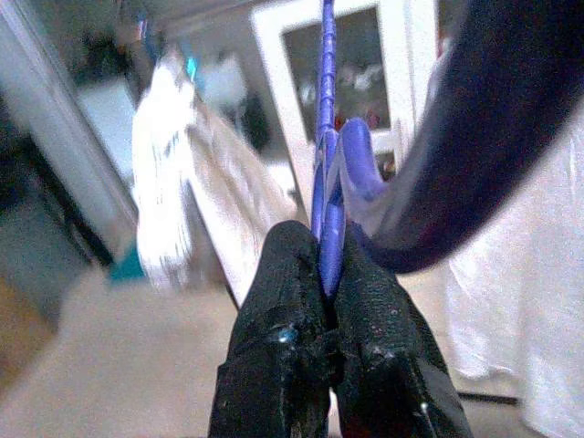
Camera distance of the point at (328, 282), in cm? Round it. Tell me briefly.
Roughly 7 centimetres.

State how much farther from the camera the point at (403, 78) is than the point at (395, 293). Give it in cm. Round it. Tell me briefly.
By about 80 centimetres.

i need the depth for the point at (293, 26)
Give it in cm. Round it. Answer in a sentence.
It's 88 centimetres away.

